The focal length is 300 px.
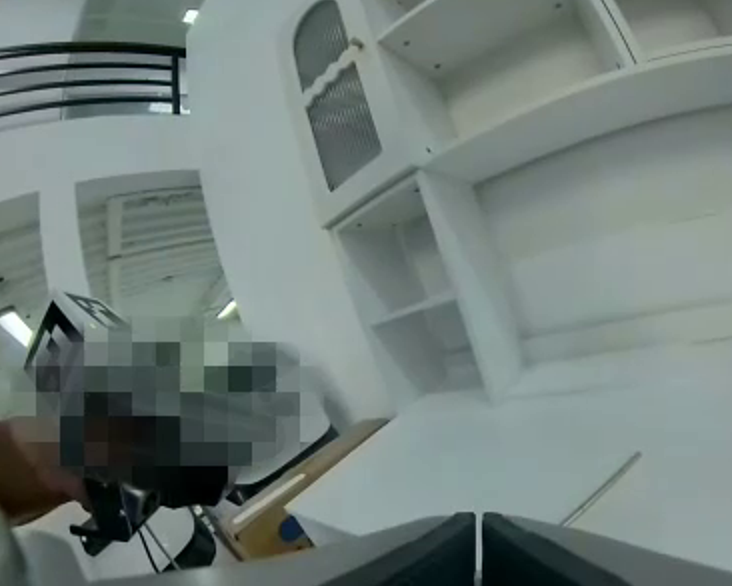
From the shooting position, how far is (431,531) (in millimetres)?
80

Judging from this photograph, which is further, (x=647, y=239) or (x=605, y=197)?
(x=605, y=197)

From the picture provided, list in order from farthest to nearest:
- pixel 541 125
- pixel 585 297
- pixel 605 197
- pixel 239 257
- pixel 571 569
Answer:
pixel 239 257, pixel 585 297, pixel 605 197, pixel 541 125, pixel 571 569

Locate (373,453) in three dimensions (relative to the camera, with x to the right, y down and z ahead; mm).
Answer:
(-1, 328, 584)

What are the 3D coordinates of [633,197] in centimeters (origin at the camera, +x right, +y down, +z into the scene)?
(53.9, -24.5, 48.5)

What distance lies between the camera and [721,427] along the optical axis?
172mm

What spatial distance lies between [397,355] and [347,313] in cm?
45.4

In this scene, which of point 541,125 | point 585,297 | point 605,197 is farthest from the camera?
point 585,297

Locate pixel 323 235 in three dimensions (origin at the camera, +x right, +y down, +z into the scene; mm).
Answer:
(-165, -219, 1221)

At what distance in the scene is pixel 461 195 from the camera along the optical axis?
0.68 metres

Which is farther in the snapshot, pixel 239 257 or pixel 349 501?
pixel 239 257

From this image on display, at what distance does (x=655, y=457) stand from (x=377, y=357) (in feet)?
2.05

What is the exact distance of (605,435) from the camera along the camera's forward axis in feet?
0.96

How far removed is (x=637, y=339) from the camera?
48.9cm

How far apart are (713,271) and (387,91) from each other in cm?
77.4

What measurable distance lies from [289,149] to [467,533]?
4.722 ft

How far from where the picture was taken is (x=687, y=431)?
0.20m

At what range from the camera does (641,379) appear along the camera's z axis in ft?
1.23

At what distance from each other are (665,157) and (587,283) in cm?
33.7

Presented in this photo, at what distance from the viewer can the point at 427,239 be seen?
88.4 cm

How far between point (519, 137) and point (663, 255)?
39.6 cm

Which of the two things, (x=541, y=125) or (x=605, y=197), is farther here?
(x=605, y=197)

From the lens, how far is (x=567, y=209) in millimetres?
597
